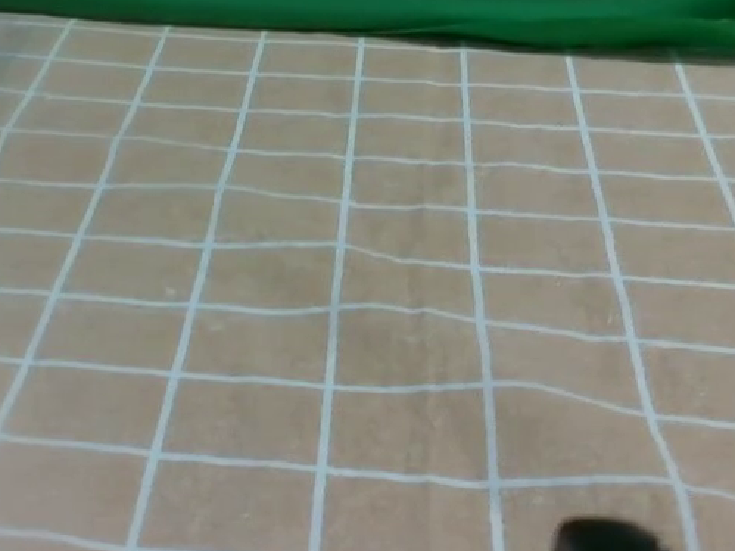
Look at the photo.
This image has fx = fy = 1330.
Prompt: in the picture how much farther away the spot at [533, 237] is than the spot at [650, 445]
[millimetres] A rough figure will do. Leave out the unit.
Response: 94

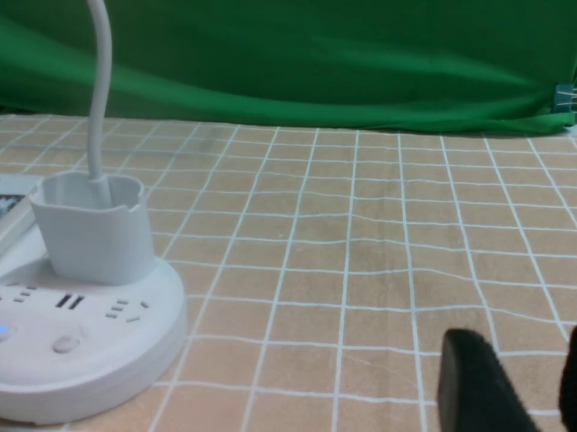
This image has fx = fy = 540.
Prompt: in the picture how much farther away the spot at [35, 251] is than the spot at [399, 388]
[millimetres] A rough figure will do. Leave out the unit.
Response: 116

